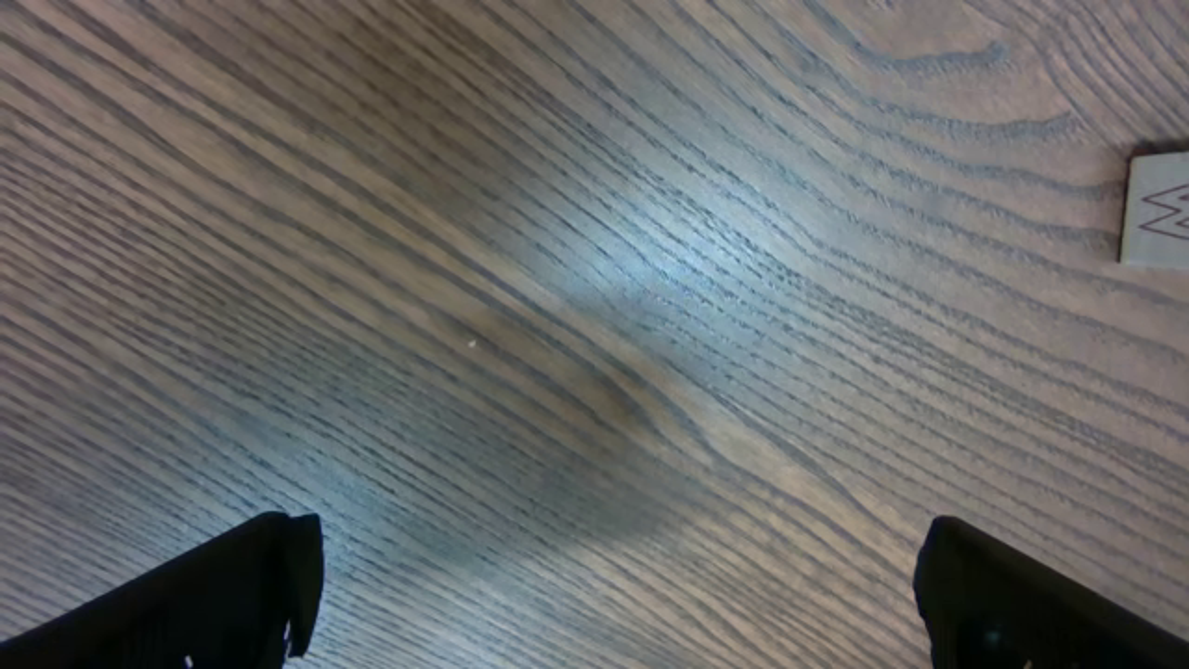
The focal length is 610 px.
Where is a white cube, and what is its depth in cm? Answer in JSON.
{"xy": [1158, 210], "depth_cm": 16.4}
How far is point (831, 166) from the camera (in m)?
0.160
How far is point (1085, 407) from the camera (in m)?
0.185
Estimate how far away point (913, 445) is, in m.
0.179
